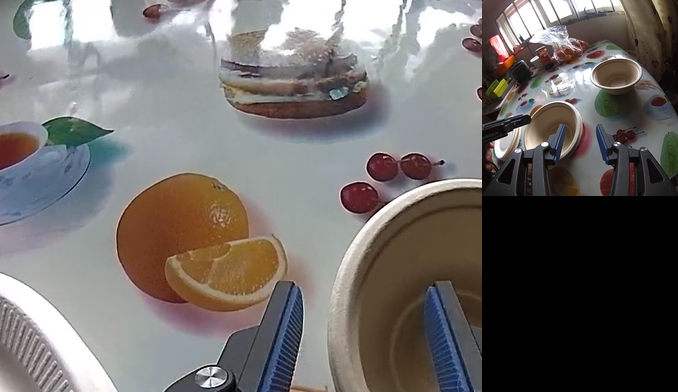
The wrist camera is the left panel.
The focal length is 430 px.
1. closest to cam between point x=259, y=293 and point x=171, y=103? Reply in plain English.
Point x=259, y=293 sits closer.
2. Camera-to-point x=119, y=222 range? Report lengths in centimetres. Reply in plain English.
Around 20.6cm.
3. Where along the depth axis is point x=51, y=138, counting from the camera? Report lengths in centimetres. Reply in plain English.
23.2cm, roughly.
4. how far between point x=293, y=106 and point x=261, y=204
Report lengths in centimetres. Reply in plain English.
Best guess: 6.9cm.
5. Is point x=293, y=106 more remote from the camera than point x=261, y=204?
Yes.
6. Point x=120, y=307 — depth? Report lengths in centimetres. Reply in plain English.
Maybe 18.6cm.
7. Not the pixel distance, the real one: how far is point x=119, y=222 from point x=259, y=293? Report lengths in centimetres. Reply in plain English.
About 7.6cm apart.
